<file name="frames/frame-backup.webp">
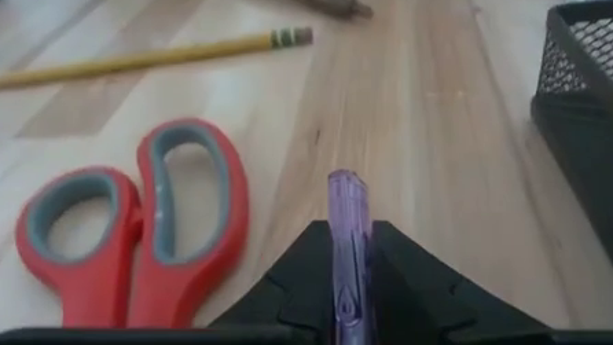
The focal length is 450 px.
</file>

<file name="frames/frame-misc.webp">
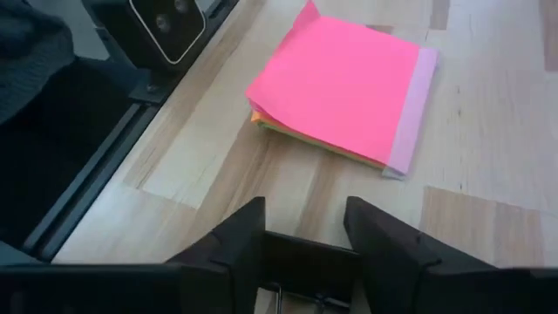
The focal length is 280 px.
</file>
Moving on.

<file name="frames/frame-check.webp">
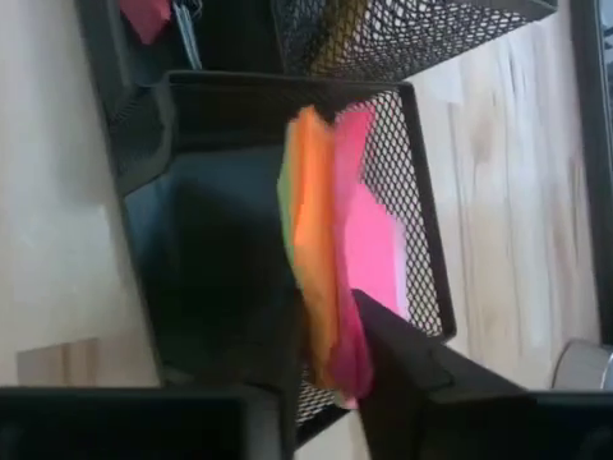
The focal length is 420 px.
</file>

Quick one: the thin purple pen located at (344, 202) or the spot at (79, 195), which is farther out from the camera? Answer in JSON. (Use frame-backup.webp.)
{"value": "spot at (79, 195)"}

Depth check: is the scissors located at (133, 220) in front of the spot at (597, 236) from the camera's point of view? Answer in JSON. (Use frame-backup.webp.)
{"value": false}

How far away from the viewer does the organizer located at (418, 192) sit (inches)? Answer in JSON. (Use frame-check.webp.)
{"value_in": 6.4}

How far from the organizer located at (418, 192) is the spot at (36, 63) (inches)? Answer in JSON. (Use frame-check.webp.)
{"value_in": 5.5}

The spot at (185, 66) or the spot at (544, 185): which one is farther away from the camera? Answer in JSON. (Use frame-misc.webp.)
{"value": "spot at (185, 66)"}

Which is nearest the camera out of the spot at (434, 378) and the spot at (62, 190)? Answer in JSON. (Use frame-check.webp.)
{"value": "spot at (434, 378)"}

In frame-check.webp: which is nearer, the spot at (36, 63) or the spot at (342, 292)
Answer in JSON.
{"value": "spot at (342, 292)"}

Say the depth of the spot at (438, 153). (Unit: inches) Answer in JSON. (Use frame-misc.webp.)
{"value_in": 3.8}

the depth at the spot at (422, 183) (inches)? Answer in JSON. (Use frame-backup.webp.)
{"value_in": 5.0}

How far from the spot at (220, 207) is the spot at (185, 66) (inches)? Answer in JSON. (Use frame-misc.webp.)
{"value_in": 3.1}

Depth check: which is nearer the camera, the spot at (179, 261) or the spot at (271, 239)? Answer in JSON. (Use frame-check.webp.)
{"value": "spot at (179, 261)"}

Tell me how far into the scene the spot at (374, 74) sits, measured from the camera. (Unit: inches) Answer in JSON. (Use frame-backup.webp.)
{"value_in": 6.7}

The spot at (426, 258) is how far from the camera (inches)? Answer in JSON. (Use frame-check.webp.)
{"value_in": 6.5}

